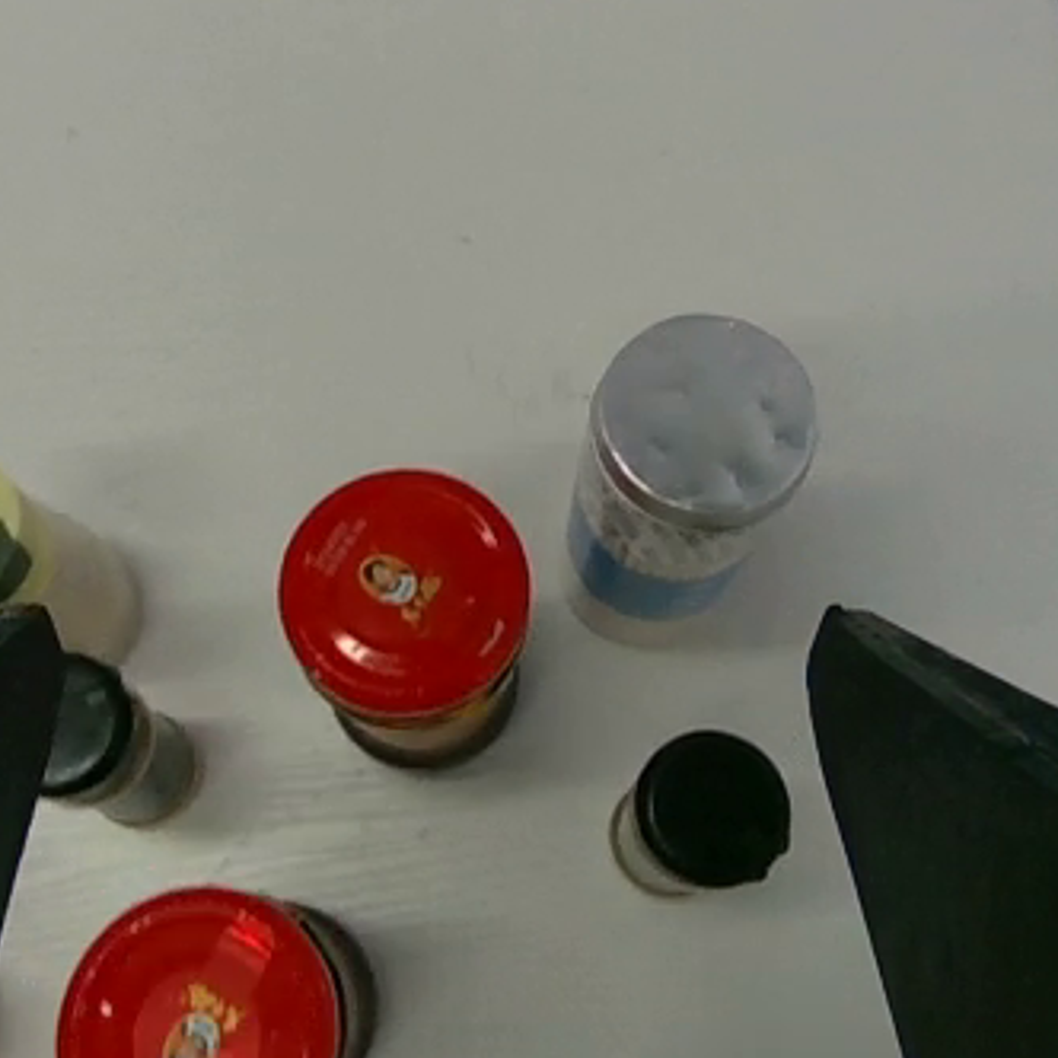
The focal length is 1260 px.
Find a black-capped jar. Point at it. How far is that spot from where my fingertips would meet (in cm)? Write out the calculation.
Where the fingertips would meet: pixel (425, 633), depth: about 14.9 cm
Black-capped jar: pixel (702, 820), depth: about 32.9 cm
Forward = object depth - fingertip depth = 32.9 - 14.9 = 18.0 cm
Right of the fingertips: about 7.3 cm
Down from the fingertips: about 7.5 cm
Total distance = sqrt(forward^2 + right^2 + down^2) = sqrt(18.0^2 + 7.3^2 + 7.5^2) = 20.8 cm
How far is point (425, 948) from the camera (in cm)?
41.6
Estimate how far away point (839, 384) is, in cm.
48.5
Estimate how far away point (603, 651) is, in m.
0.450
